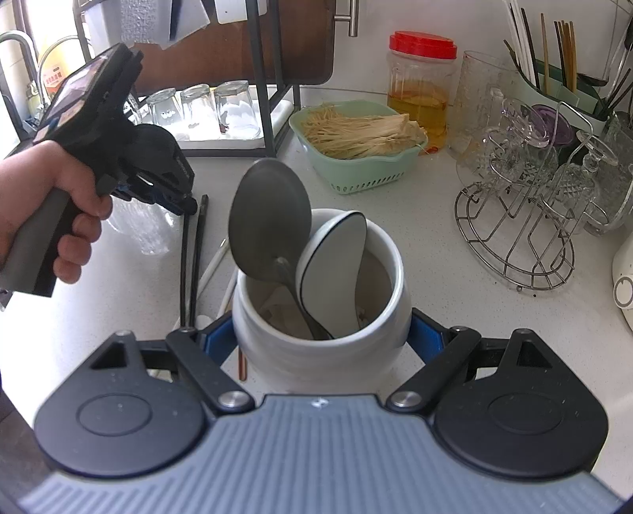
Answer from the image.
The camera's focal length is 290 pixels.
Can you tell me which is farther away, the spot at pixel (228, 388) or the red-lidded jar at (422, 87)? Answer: The red-lidded jar at (422, 87).
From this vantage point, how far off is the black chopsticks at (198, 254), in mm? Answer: 273 millimetres.
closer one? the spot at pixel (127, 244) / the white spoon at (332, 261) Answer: The white spoon at (332, 261).
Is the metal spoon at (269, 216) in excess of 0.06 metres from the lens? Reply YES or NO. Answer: YES.
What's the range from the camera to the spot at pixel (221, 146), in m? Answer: 0.376 metres.
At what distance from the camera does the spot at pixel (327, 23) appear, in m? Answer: 0.303 metres.
